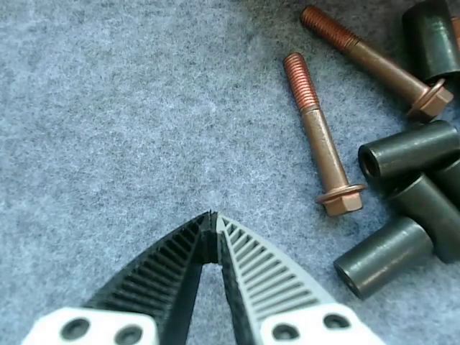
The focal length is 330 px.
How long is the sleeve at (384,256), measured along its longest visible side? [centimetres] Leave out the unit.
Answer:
3.3
